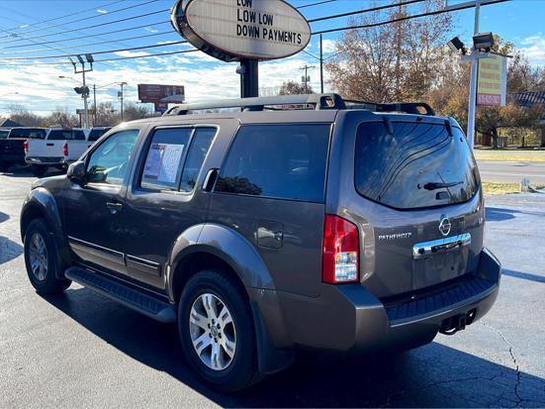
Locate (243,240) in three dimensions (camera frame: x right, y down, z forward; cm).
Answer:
(-18, 23, 322)

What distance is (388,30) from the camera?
18821 mm

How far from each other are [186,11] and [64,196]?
12.9 ft

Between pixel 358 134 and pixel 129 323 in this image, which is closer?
pixel 358 134

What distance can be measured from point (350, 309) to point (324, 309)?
0.16m

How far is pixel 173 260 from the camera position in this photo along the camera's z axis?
367 cm

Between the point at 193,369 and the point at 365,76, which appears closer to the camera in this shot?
the point at 193,369

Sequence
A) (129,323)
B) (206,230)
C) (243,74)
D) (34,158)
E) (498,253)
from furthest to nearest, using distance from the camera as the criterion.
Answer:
(34,158), (243,74), (498,253), (129,323), (206,230)

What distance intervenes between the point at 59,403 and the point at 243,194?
184 cm

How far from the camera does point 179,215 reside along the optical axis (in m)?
3.71

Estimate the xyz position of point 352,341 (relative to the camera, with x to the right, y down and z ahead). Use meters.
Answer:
(0.45, 0.76, 2.80)

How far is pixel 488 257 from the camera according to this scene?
387 centimetres

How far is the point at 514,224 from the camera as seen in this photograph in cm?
957

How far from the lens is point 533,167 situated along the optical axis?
943 inches

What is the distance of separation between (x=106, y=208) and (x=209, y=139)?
134cm

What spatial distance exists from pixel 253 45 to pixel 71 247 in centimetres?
520

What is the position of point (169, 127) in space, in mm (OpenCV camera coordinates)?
(-859, -644, 4176)

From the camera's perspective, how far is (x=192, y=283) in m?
3.56

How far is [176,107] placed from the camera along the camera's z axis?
14.9ft

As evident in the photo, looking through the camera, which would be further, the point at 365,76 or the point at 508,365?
the point at 365,76

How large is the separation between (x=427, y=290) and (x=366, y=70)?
17.0 meters

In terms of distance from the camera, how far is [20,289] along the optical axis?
18.9 feet

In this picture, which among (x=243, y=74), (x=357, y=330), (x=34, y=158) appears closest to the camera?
(x=357, y=330)
